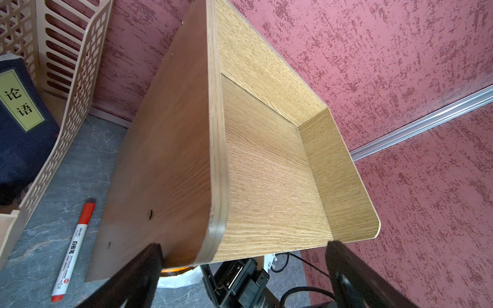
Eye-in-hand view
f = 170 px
Question: need to line the fingers up with the beige slotted file organizer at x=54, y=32, which way, left or right?
Answer: Left.

Question: I need the distance between the fingertips and the red-capped marker.
Answer: Around 14.9 inches.

